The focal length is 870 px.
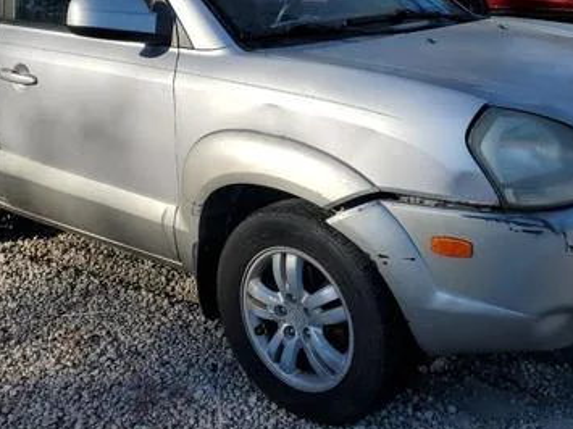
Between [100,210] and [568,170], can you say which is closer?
[568,170]

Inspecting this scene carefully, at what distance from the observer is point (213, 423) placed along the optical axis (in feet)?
10.1

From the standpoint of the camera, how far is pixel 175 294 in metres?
4.08

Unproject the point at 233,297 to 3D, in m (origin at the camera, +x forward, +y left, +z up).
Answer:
(3.10, 0.19, -0.29)

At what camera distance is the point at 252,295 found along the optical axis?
3.06m

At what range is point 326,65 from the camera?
2853 millimetres

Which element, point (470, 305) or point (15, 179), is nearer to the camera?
point (470, 305)

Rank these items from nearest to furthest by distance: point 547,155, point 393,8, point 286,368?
point 547,155
point 286,368
point 393,8

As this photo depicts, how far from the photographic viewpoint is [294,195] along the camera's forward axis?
2.88m

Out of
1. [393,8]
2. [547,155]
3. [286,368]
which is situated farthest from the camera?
[393,8]

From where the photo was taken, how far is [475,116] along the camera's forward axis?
254cm

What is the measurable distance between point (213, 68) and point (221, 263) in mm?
687

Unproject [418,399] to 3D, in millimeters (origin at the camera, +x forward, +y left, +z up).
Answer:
(3169, -471, -656)

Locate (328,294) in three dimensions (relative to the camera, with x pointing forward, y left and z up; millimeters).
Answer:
(2858, -136, -258)

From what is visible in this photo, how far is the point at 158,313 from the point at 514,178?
1.91 metres

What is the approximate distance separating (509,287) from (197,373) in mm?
1368

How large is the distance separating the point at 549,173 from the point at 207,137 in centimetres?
115

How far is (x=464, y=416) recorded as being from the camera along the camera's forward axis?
3.06m

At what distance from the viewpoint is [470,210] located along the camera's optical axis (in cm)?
251

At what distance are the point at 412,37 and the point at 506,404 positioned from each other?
4.53ft

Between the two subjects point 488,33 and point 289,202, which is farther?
point 488,33

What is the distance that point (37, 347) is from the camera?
3.63 metres

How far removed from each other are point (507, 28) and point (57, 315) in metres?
2.34
